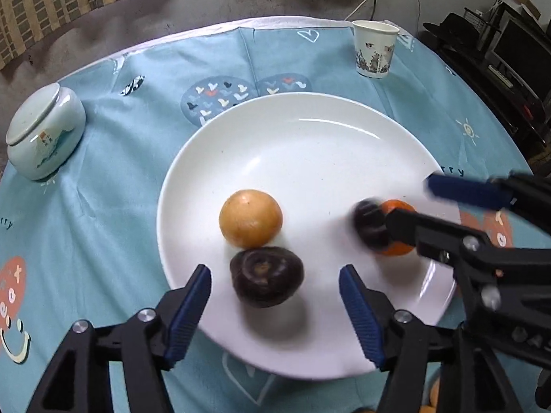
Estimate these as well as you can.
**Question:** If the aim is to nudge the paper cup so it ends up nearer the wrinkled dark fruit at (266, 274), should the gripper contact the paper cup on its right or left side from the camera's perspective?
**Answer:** right

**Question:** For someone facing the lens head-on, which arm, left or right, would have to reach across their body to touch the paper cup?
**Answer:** right

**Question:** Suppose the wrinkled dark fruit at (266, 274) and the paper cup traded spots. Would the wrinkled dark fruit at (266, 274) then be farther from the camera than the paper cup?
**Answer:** yes

